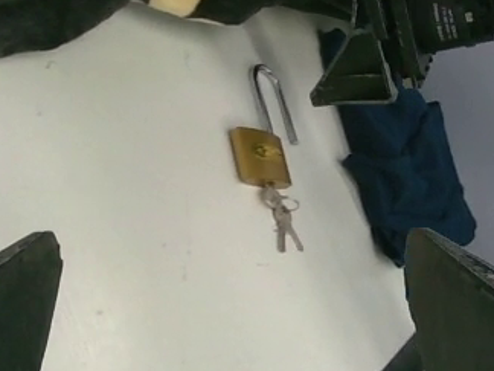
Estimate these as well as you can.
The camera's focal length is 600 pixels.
Looking down the gripper's axis, the fingertips are behind the brass padlock @ (258, 150) by 0.242 m.
